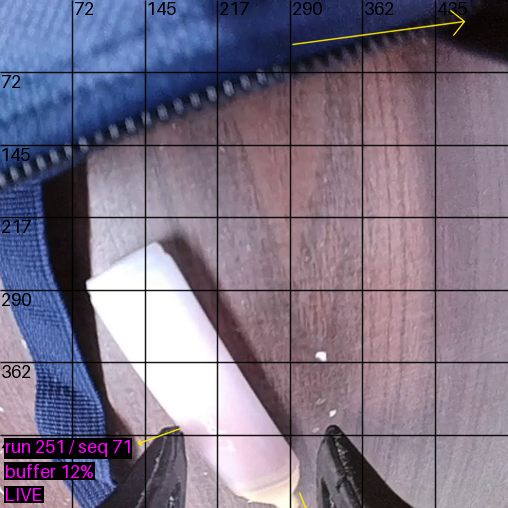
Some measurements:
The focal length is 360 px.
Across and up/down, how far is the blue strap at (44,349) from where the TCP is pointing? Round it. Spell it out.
Left by six centimetres / up by two centimetres

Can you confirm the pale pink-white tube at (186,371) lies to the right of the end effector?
No

